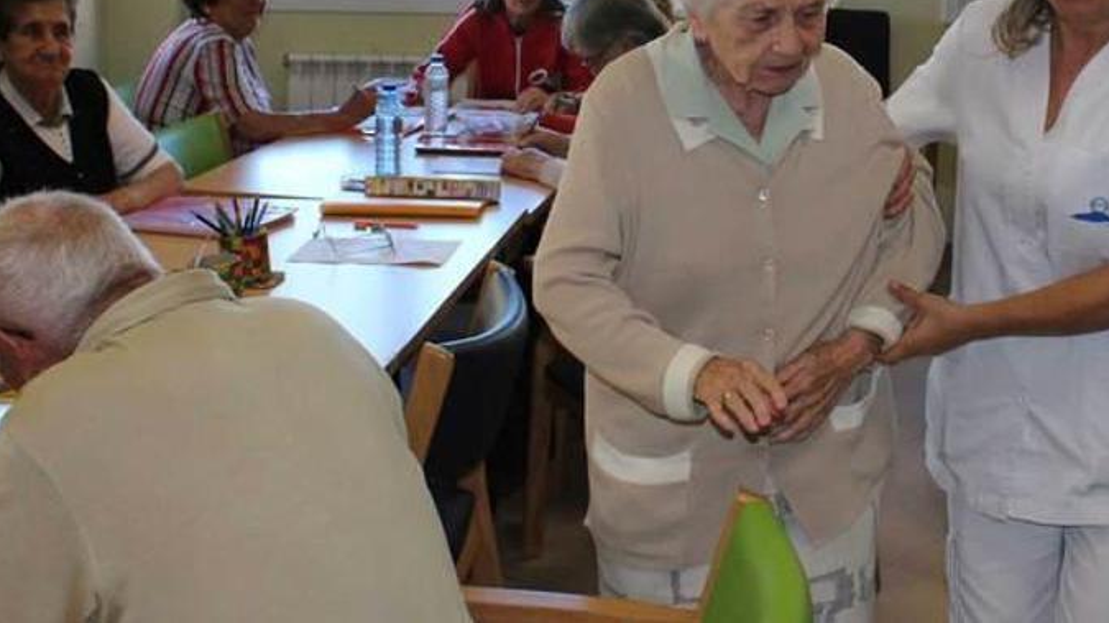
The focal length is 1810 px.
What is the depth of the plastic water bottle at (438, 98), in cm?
525.8
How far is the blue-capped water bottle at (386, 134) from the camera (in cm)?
460.5
